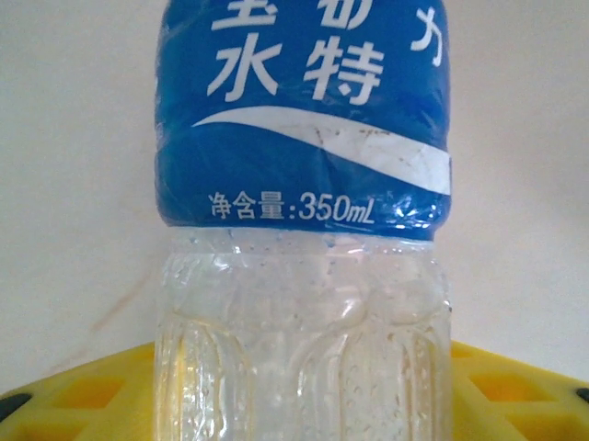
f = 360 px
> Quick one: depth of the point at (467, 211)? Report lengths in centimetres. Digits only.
16.7
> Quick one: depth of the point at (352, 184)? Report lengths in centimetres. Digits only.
6.3
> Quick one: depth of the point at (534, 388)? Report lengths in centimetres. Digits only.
6.6
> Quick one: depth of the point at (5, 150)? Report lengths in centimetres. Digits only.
12.4
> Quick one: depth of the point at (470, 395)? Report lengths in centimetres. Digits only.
6.2
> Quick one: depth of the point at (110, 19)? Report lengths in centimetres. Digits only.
13.7
